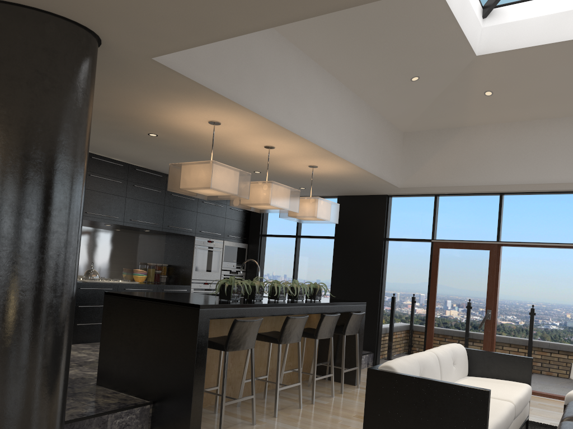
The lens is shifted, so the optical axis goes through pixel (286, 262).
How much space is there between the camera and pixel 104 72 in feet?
11.9

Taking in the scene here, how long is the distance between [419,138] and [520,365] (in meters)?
3.64

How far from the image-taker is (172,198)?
766 cm

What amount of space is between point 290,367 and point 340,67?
11.5ft

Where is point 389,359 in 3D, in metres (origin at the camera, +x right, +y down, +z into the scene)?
(1.62, 1.54, 7.77)

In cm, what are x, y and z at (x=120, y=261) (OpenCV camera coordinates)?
(-260, -1, 775)

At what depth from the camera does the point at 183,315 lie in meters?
3.91

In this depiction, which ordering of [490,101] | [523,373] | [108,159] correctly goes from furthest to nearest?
[108,159] > [490,101] > [523,373]

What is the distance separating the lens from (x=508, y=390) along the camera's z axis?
4.21 m

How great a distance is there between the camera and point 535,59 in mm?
5308

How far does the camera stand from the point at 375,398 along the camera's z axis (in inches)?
134

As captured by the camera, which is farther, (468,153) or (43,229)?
(468,153)

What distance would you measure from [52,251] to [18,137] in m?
0.66

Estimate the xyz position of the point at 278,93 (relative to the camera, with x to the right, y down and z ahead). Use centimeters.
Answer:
(-7, -156, 456)

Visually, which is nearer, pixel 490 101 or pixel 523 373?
pixel 523 373

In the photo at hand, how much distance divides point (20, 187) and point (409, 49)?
13.3ft

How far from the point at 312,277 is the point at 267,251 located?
110 cm

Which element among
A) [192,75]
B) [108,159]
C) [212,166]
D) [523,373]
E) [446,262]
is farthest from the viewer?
[446,262]

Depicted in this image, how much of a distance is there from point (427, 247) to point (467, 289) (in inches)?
34.8

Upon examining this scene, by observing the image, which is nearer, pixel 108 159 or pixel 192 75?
pixel 192 75

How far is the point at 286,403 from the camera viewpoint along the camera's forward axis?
5.18 meters

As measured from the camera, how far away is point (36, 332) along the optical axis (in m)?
2.81

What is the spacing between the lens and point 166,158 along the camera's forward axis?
6.45 meters
